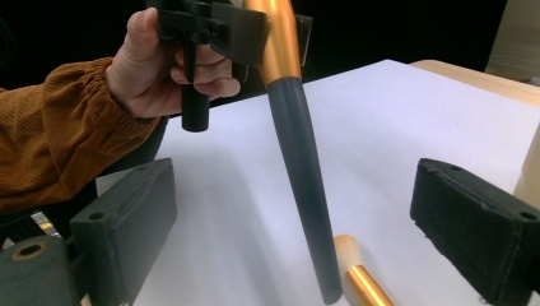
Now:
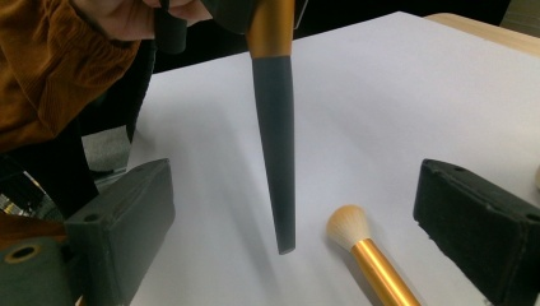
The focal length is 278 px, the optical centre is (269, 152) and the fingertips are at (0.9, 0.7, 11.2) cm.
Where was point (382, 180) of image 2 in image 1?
[375, 211]
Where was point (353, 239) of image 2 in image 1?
[346, 265]
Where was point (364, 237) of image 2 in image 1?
[357, 264]
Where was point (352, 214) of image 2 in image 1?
[344, 243]
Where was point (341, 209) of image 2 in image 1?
[335, 239]
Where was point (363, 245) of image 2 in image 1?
[355, 271]
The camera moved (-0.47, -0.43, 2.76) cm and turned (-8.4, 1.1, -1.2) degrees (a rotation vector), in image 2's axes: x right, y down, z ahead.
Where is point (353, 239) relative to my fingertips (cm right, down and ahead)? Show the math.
Same point in image 1: (346, 265)
Lens distortion: small
With the camera's turn undone = (346, 265) rotated by (8.4, -1.1, 1.2) degrees = (335, 221)
Disparity in x = 335 - 353 = -18 px
Pixels from centre = 335 - 269 = 66 px
Depth = (focal length · move right - pixels from centre · move ahead) / disparity = (278 · (-0.47) - 66 · 2.76) / (-18) = (-130.66 - 182.16) / (-18) = -312.82 / (-18) = 17.4 cm
Right of the camera = (x - centre x) · depth / focal length = (353 - 269) · 17.4 / 278 = 5.3 cm
Down from the camera = (y - centre y) · depth / focal length = (239 - 152) · 17.4 / 278 = 5.4 cm
From the fingertips = (right, down, depth) - fingertips = (5.3, 5.4, 17.4) - (0.9, 0.7, 11.2) = (4.4, 4.7, 6.2) cm
Is that point where the fingertips would close? no
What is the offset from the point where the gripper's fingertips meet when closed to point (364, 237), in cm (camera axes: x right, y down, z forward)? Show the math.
Same point in image 1: (357, 264)
Lens distortion: small
With the camera's turn undone = (357, 264) rotated by (8.4, -1.1, 1.2) degrees = (345, 220)
Disparity in x = 345 - 364 = -19 px
Pixels from centre = 345 - 269 = 76 px
Depth = (focal length · move right - pixels from centre · move ahead) / disparity = (278 · (-0.47) - 76 · 2.76) / (-19) = (-130.66 - 209.76) / (-19) = -340.42 / (-19) = 17.9 cm
Right of the camera ≈ 6.2 cm
Down from the camera ≈ 5.6 cm
From the fingertips = (right, down, depth) - fingertips = (6.2, 5.6, 17.9) - (0.9, 0.7, 11.2) = (5.3, 4.9, 6.7) cm
Is that point where the fingertips would close? no
